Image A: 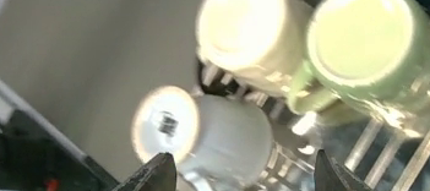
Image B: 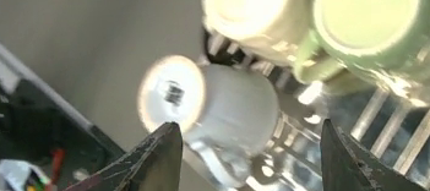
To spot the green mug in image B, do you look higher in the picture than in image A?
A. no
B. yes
B. yes
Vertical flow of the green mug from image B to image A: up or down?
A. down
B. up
A. down
